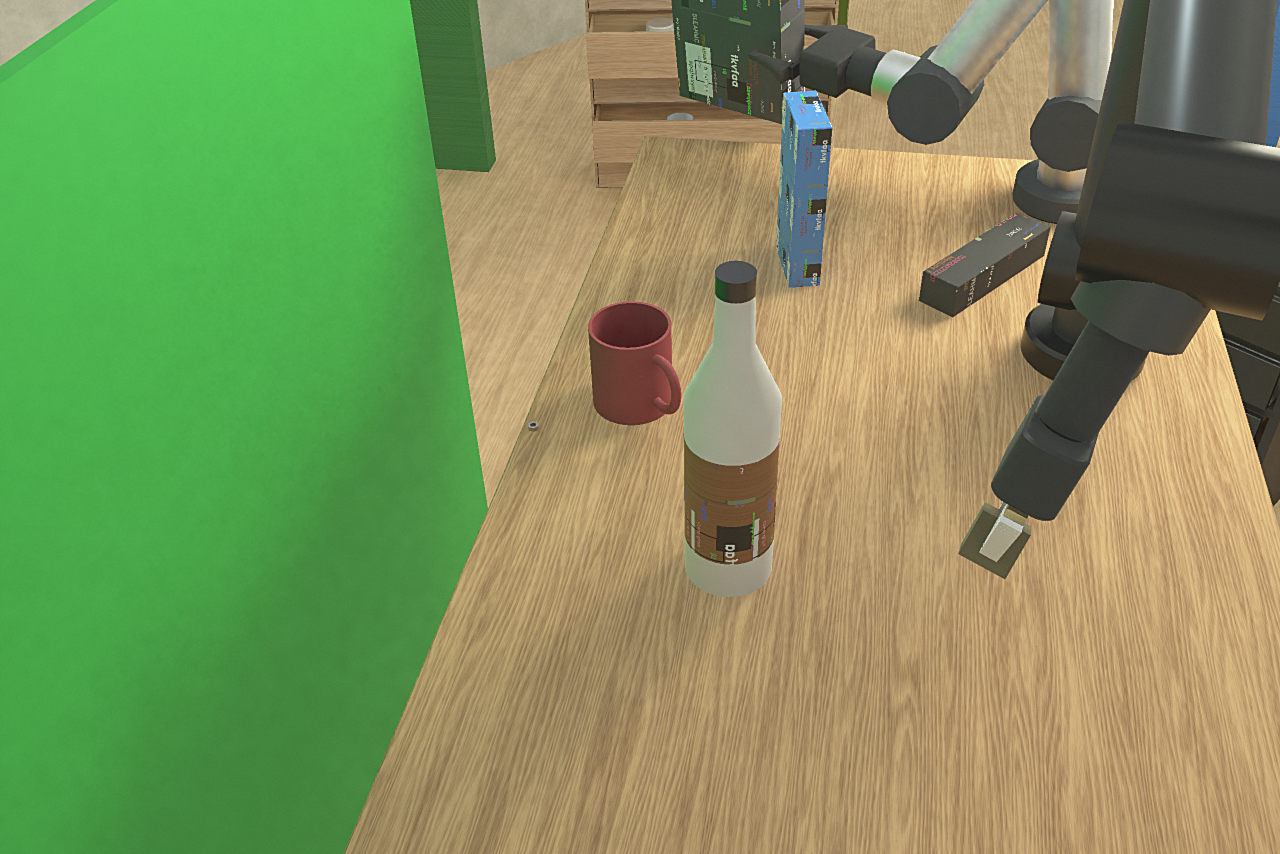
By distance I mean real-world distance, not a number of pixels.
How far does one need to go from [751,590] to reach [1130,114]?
0.53m

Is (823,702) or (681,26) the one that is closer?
(823,702)

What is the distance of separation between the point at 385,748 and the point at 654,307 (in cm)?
97.8

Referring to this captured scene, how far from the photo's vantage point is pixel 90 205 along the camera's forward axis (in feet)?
3.29

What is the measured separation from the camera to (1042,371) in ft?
4.03

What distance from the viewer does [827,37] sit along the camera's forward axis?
1.51m

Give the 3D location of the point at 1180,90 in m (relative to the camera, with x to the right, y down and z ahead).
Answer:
(0.311, -0.194, 0.689)

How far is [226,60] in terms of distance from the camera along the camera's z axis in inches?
46.78

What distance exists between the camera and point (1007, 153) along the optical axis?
11.632 feet

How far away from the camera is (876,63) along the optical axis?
1453 mm

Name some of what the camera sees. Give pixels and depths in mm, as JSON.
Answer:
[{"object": "bottle", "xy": [731, 448], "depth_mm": 909}, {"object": "box", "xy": [803, 187], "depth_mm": 1291}]

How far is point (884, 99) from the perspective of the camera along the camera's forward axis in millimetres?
1452

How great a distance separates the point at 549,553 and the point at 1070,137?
31.86 inches

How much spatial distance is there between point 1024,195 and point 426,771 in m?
1.01

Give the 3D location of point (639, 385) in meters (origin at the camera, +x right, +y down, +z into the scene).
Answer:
(0.000, -0.040, 1.162)

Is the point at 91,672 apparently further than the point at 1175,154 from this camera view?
Yes

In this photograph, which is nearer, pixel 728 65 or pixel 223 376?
pixel 223 376

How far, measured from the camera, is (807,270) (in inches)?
53.53
